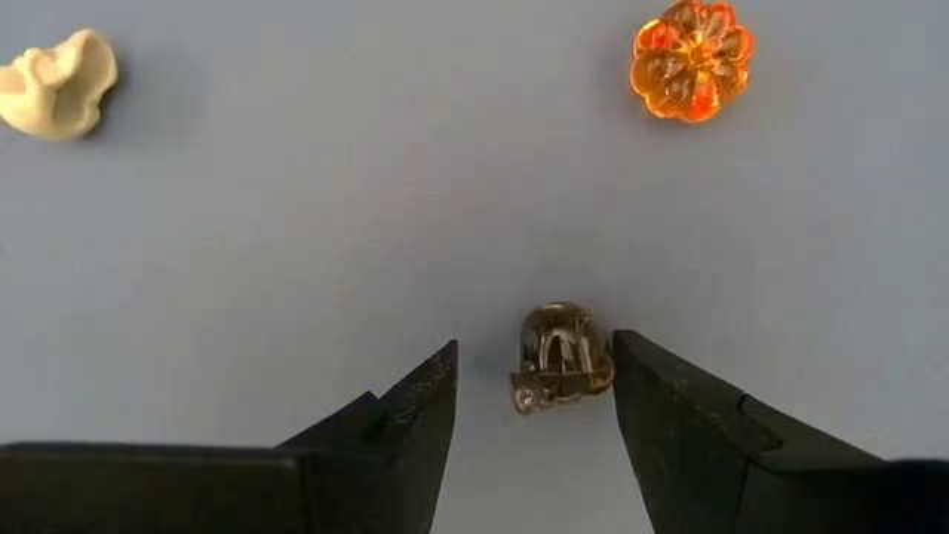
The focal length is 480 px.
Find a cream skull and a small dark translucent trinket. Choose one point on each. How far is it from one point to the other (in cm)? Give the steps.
Cream skull: pixel (61, 86), depth ≈ 9.5 cm
Small dark translucent trinket: pixel (561, 356), depth ≈ 9.6 cm
Offset across the image ≈ 11.4 cm
Depth offset = 9.6 - 9.5 = 0.1 cm
Distance = √(offset across the image² + depth offset²) = √(11.4² + 0.1²) = 11.4 cm
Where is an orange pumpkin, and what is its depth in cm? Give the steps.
Location: (693, 60)
Edge pixels: (632, 53), (749, 69)
Apparent size = √((749 - 632)² + (69 - 53)²) = 118 px
Actual size ≈ 2.3 cm
Distance from the camera = focal length · actual size / apparent size = 480 · 2.3 / 118 = 9.4 cm
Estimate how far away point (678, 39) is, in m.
0.093
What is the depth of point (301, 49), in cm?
10.4
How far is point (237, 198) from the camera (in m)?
0.107
